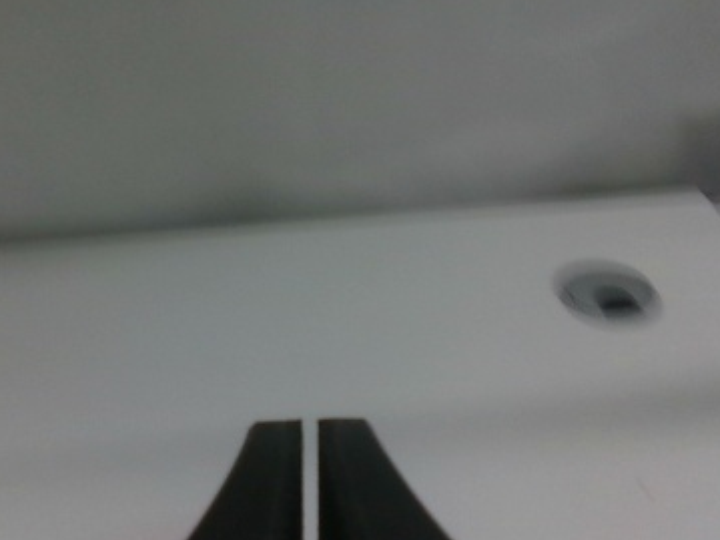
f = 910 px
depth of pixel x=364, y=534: 8.6 cm.
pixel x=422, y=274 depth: 59.1 cm.
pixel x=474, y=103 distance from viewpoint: 60.2 cm.
